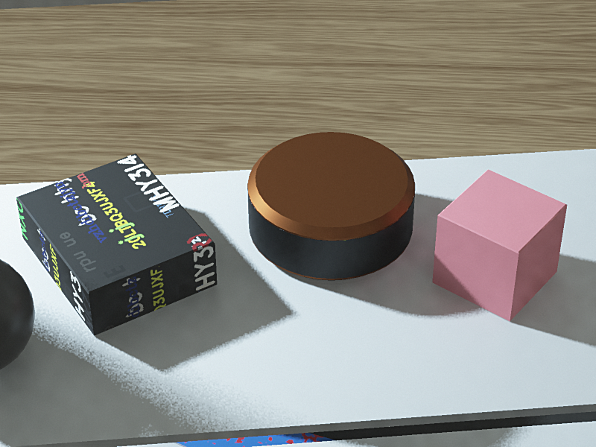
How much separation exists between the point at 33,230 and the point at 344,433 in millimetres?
318

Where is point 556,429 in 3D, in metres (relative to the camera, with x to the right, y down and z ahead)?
(0.170, 0.136, 0.945)

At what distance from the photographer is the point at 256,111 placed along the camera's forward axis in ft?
9.225

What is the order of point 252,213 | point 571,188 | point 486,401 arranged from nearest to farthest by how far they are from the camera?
point 486,401
point 252,213
point 571,188

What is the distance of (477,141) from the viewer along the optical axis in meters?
2.737

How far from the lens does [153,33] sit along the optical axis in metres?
3.023

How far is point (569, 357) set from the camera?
0.676 meters

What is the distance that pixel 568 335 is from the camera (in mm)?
687

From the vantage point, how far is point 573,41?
2.999 m

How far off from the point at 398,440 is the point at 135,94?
1999 mm

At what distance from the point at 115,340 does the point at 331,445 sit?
286 millimetres

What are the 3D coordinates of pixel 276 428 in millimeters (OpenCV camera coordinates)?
(-10, 92, 644)

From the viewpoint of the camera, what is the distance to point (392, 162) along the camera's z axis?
2.404 ft

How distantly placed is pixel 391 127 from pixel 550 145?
1.004 ft

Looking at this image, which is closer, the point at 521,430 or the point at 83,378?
the point at 83,378

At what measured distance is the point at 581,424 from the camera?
0.948 meters

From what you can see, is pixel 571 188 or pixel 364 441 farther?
pixel 364 441

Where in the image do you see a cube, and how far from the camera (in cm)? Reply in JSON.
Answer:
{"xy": [498, 243], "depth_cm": 67.0}
